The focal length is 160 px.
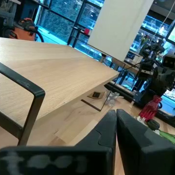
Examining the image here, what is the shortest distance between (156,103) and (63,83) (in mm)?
469

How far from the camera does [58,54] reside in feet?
1.187

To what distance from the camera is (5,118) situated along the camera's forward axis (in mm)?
131

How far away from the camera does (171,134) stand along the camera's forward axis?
59.3cm

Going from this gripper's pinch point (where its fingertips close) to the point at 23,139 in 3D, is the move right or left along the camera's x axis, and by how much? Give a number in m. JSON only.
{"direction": "left", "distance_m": 0.072}

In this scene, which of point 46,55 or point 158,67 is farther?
point 158,67

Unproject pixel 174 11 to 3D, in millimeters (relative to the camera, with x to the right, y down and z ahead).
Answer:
(2244, -1977, 3841)

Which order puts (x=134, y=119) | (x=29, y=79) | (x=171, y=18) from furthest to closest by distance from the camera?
(x=171, y=18) > (x=29, y=79) > (x=134, y=119)

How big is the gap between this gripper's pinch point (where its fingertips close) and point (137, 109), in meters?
0.621

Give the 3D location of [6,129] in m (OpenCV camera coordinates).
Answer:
(-0.064, 0.033, 0.132)

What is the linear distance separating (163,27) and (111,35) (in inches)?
167.20

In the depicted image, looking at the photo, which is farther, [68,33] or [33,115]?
[68,33]

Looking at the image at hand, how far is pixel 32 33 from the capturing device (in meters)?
3.576

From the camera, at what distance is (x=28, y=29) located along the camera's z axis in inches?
139.22

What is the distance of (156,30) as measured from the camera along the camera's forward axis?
13.383 ft

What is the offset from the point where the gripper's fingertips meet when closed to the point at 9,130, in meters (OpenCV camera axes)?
(-0.082, 0.014, 0.023)

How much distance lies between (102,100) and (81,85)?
38.3 cm

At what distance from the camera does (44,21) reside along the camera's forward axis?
4.744m

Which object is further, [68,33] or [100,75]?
[68,33]

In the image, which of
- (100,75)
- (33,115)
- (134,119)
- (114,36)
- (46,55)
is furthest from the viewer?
(114,36)

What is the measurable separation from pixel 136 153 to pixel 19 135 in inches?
3.93

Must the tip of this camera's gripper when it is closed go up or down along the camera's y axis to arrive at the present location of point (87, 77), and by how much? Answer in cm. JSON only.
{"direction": "up", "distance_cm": 3.9}

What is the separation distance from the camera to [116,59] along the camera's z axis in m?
0.551

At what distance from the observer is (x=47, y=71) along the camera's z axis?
248 millimetres

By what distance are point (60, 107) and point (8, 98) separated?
0.050m

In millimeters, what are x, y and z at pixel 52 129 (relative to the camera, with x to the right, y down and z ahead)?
(-78, 94, 362)

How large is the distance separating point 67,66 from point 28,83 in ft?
0.640
